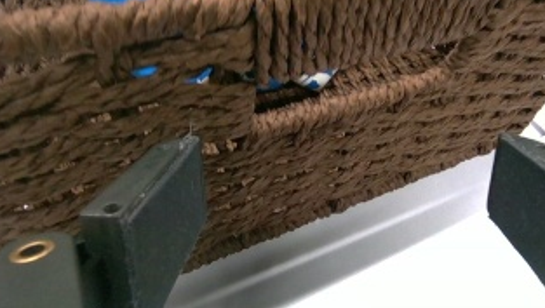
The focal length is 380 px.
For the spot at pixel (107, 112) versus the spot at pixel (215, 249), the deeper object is the spot at pixel (215, 249).
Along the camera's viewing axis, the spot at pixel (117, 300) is 7 centimeters out.
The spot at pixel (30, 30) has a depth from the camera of 8 centimeters.
